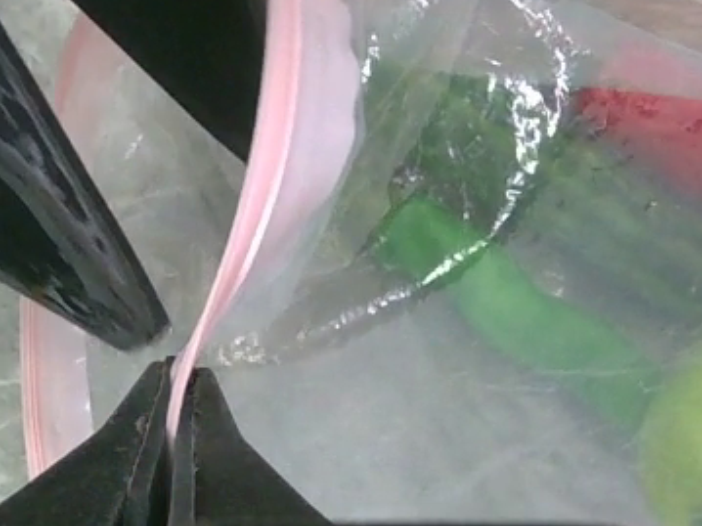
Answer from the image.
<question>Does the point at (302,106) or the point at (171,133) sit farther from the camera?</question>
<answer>The point at (171,133)</answer>
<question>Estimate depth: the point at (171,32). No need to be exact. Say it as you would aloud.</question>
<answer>Fourteen centimetres</answer>
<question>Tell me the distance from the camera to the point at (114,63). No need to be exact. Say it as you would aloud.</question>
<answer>Twenty-six centimetres</answer>
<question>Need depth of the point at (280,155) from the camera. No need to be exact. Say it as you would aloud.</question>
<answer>Eleven centimetres</answer>
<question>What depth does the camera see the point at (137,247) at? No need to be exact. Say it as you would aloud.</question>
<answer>Twenty-six centimetres</answer>
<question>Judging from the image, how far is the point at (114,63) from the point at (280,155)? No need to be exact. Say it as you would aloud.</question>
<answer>Seventeen centimetres</answer>
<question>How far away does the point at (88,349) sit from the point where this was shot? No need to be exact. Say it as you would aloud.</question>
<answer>Twenty-five centimetres</answer>
